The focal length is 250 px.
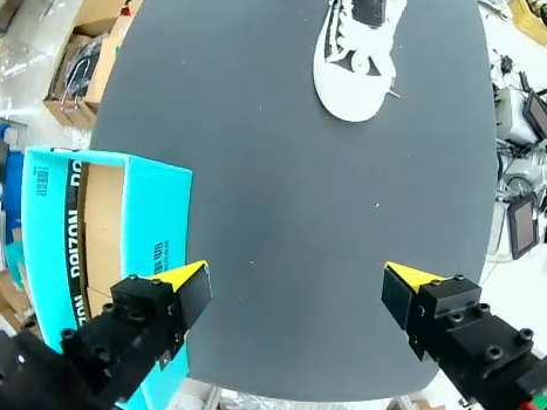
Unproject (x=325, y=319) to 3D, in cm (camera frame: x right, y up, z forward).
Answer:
(6.9, -16.5, 32.2)

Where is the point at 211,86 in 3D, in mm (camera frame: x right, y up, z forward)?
(-91, 164, 312)

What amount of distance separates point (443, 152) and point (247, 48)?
0.325 metres

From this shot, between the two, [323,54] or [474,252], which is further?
[474,252]

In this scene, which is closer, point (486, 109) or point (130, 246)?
point (130, 246)

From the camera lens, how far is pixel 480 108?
27.9cm

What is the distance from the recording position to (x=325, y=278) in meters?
0.318

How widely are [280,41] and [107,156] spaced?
275 mm

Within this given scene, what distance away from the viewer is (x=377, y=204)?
306 mm

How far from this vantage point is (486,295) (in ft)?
3.361

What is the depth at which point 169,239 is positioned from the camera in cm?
27.6

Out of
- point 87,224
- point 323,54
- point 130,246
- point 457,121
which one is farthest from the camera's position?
point 87,224

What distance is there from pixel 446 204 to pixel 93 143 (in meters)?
0.576

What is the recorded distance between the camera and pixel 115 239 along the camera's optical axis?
33.7cm

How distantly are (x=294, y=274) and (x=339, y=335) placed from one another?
123 mm

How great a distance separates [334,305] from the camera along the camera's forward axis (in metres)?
0.320

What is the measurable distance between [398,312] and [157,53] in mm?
442

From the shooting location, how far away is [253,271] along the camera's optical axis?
32.5cm

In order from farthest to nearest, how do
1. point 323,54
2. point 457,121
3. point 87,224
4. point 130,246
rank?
point 87,224 > point 457,121 > point 323,54 > point 130,246

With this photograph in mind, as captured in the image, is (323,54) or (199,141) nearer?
(323,54)

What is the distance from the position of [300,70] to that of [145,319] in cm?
33.0

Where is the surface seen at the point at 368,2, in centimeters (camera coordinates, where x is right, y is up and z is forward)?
(10.9, 24.1, 20.7)

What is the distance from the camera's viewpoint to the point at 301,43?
297 millimetres
